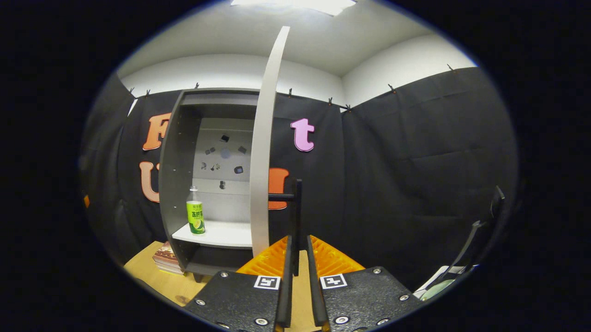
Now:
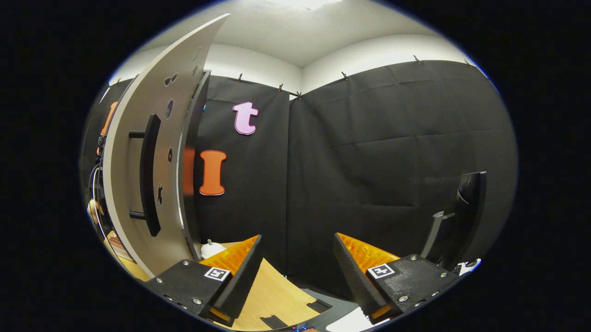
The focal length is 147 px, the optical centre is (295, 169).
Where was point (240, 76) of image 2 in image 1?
[290, 91]
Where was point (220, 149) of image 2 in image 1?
[282, 166]
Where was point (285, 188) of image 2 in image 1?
[343, 201]
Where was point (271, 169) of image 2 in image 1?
[331, 183]
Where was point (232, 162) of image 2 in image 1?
[295, 178]
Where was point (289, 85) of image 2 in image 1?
[336, 98]
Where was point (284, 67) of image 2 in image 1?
[324, 77]
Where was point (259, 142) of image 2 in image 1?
[318, 158]
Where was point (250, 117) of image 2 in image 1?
[308, 133]
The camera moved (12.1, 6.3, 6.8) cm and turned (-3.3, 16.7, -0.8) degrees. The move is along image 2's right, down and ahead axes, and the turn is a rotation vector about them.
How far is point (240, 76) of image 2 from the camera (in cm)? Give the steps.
Same point in image 1: (290, 91)
Lens distortion: too large to triangulate
Estimated depth ~ 100.3 cm
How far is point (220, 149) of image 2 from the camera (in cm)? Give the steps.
Same point in image 1: (282, 166)
Lens distortion: too large to triangulate
Estimated depth ~ 85.9 cm
